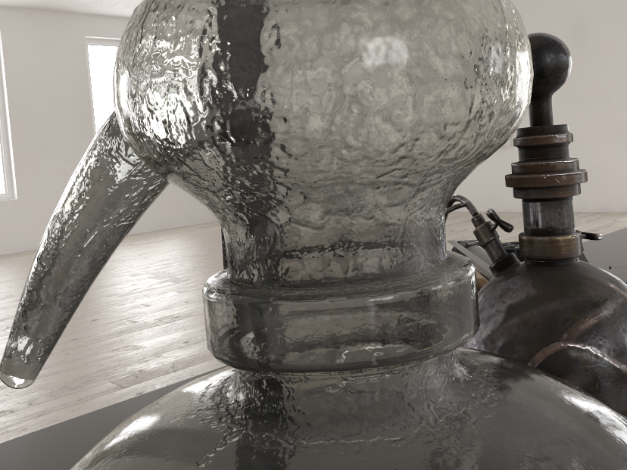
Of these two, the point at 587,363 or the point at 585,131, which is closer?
the point at 587,363

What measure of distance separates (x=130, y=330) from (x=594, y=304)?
4755 millimetres

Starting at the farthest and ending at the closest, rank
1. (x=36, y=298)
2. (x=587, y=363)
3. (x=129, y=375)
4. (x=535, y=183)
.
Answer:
(x=129, y=375) → (x=535, y=183) → (x=587, y=363) → (x=36, y=298)

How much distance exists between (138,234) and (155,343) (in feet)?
25.3

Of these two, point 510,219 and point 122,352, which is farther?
point 510,219

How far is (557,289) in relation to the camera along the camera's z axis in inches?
15.2

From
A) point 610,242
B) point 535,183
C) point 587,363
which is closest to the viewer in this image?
point 587,363

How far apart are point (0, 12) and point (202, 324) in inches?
311

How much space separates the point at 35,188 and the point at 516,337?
37.2 feet

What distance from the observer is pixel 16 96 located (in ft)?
34.4

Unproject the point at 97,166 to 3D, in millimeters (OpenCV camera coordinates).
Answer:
(-61, -19, 190)

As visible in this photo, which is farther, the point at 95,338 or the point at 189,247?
the point at 189,247

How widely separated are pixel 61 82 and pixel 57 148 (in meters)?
1.10

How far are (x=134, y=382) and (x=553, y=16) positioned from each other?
26.8ft

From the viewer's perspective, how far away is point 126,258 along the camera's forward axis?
876cm

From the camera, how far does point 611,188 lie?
913 centimetres

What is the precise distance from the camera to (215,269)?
7264 millimetres

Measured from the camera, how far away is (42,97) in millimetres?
10748

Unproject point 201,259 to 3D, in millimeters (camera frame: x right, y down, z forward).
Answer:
(-1332, 289, 8033)

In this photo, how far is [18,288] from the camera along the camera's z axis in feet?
23.3

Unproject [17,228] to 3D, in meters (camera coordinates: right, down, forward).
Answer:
(-4.61, -0.11, 10.60)

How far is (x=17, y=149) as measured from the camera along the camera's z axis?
10536 millimetres

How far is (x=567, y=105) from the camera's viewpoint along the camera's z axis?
9390mm
